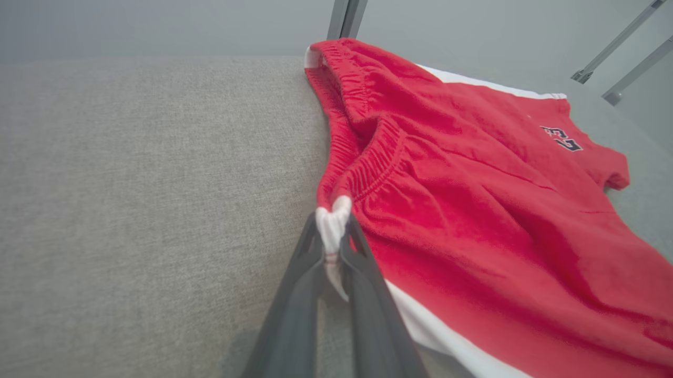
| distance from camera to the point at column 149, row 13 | 37 cm |
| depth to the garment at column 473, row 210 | 14 cm |
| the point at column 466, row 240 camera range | 13 cm |
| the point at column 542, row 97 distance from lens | 29 cm |
